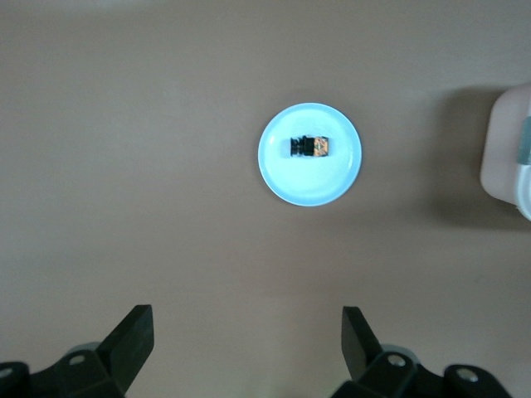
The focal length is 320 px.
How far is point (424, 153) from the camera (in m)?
0.590
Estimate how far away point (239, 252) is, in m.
0.644
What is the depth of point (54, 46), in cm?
59.3
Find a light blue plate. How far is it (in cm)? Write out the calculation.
Pixel: (303, 180)
Endpoints: (258, 154), (361, 154)
Apparent size = 361 - 258 = 103 px
True size: about 18.7 cm
Distance = focal length * true size / apparent size = 320 * 18.7 / 103 = 58.1 cm
